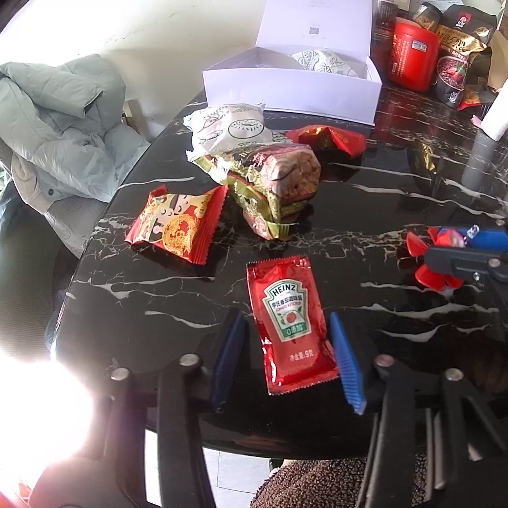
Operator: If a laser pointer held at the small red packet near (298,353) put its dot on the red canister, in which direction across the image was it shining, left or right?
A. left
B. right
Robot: B. right
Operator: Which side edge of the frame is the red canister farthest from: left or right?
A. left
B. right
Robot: A. left
